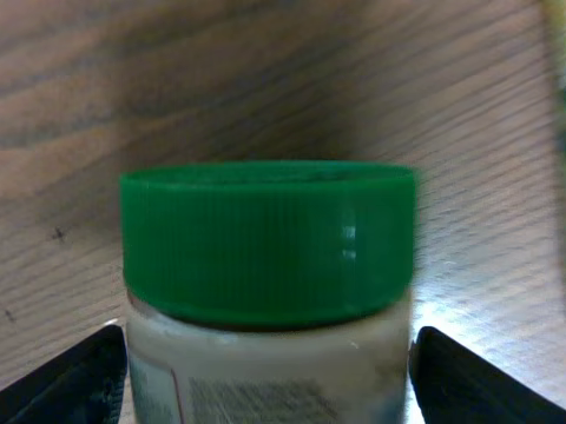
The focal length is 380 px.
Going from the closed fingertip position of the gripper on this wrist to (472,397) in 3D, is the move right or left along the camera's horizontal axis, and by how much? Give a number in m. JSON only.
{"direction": "right", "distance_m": 0.038}

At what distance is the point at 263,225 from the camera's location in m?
0.07

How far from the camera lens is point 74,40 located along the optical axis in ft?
0.38

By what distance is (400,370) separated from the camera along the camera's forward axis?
0.08m

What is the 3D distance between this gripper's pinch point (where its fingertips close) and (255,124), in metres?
0.07

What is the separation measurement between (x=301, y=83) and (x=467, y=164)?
56 mm

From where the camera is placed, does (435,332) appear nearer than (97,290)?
Yes

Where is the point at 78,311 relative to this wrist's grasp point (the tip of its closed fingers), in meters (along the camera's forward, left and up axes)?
(0.037, 0.067, -0.002)

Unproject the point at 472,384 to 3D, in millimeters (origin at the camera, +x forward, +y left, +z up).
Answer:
(66, -32, -29)

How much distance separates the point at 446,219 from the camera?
122mm

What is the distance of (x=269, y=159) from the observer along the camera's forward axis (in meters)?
0.12

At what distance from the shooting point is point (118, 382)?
0.10 meters

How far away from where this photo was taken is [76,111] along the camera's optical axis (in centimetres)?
11.9

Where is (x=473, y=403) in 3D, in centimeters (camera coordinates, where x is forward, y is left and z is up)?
(6.6, -3.2, -3.3)

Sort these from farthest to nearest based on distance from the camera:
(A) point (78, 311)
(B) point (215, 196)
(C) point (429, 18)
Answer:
(A) point (78, 311) → (C) point (429, 18) → (B) point (215, 196)

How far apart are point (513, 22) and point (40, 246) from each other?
164 mm

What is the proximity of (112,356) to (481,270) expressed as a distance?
112 mm

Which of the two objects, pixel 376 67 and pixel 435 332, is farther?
pixel 376 67

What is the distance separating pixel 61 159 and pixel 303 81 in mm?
82

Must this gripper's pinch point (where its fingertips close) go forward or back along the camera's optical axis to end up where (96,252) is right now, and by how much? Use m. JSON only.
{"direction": "forward", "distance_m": 0.033}

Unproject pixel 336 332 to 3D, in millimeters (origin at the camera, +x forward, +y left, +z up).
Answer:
(71, -10, -22)

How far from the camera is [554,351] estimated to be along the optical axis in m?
0.13

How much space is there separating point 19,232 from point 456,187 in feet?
0.48

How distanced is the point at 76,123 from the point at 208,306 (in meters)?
0.09

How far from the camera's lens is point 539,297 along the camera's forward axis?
0.415 feet

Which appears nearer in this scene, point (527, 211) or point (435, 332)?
point (435, 332)

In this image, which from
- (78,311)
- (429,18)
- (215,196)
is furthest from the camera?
(78,311)
